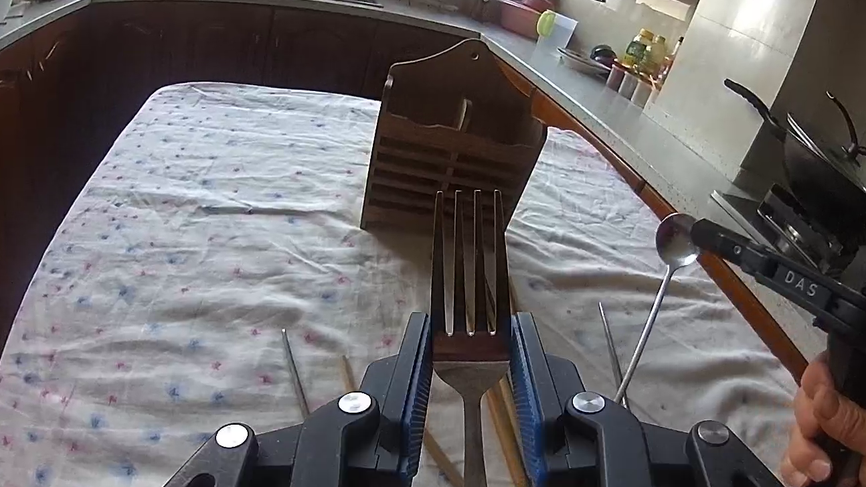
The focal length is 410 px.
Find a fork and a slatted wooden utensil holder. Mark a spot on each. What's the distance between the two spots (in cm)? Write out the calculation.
Fork: at (471, 362), depth ≈ 11.6 cm
Slatted wooden utensil holder: at (456, 125), depth ≈ 36.0 cm
Difference in the image plane ≈ 12.6 cm
Depth difference = 36.0 - 11.6 = 24.4 cm
Distance = √(difference in the image plane² + depth difference²) = √(12.6² + 24.4²) = 27.5 cm
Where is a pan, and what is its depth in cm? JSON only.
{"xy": [820, 174], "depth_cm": 52.3}
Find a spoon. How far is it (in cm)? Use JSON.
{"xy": [675, 246], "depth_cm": 24.6}
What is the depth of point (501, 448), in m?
0.240
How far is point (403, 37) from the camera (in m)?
1.268
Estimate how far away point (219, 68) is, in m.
1.107
